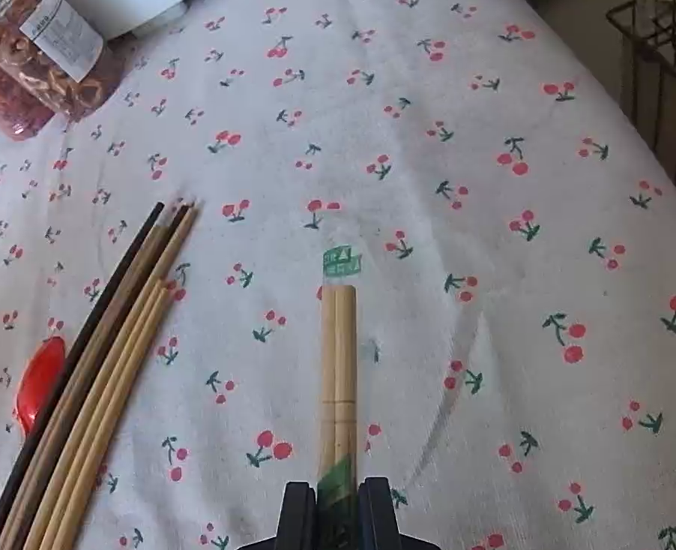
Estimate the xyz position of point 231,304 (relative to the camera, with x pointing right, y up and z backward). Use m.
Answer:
(-0.044, -0.012, -0.224)

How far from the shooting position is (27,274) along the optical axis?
0.933ft

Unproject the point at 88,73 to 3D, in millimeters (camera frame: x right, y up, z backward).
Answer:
(-157, 132, -313)

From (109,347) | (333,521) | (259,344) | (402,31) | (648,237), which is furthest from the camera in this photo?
(402,31)

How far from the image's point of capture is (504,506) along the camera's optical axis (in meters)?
0.15

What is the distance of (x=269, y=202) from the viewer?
9.51 inches

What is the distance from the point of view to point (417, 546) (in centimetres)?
9.2

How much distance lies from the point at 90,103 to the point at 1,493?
0.24 meters

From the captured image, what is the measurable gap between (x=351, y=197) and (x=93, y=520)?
174 mm

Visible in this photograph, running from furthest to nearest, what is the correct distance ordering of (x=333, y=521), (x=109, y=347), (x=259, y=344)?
(x=109, y=347), (x=259, y=344), (x=333, y=521)

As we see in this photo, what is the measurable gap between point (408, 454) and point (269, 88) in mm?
195

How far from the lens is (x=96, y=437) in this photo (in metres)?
0.21

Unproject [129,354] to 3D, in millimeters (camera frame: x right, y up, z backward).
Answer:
(-90, -33, -226)

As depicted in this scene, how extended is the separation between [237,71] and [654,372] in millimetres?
253

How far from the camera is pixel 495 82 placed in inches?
9.03

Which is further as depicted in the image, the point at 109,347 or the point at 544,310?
the point at 109,347

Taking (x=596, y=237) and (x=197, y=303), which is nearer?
(x=596, y=237)

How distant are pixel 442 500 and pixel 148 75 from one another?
0.30 metres

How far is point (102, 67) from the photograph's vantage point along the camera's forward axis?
1.048ft

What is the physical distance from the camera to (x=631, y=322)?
0.16 metres

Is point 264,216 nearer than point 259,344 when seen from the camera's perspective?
No

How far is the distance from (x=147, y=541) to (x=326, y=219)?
148 millimetres

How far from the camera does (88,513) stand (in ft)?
0.66
